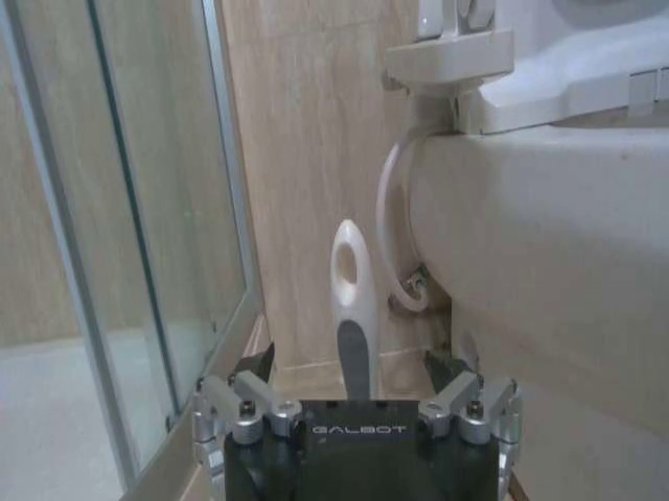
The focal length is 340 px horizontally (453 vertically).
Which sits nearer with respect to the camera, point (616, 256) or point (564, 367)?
point (616, 256)

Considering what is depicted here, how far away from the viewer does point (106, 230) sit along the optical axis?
35.4 cm

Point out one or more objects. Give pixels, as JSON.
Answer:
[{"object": "toilet brush", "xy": [352, 313]}]

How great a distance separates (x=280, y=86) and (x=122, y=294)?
19.14 inches

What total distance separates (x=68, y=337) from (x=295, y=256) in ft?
1.817

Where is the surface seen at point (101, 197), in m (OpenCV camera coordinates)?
(-0.242, -0.042, 0.352)

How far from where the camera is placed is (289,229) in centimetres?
76.3

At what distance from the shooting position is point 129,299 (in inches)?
15.02

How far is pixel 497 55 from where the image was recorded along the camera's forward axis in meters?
0.280

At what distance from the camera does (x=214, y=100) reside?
681 millimetres

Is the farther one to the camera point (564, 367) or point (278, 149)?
point (278, 149)

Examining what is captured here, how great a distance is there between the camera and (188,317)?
549mm

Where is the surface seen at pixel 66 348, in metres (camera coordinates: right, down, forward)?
(-0.613, 0.165, 0.776)

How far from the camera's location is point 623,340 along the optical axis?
0.254 meters

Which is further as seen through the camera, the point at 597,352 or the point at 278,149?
the point at 278,149

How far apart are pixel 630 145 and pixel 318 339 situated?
0.639 m

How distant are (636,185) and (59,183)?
473 millimetres

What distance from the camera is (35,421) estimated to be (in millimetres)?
610
